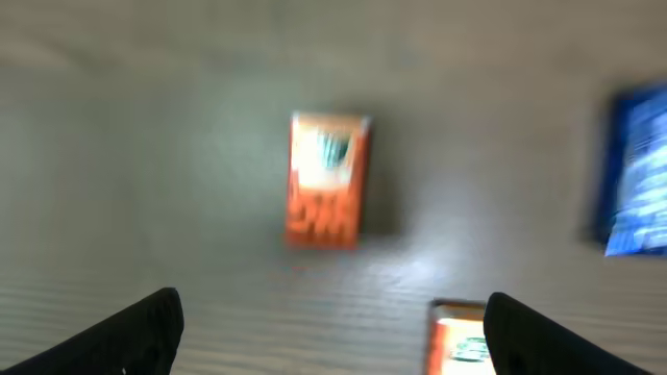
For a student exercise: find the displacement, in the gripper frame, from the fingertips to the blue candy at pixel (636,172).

0.134 m right, 0.014 m up, 0.076 m forward

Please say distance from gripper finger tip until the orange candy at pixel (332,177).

around 0.081 m

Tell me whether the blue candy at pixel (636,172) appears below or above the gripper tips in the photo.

above

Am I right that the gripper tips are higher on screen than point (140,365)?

yes

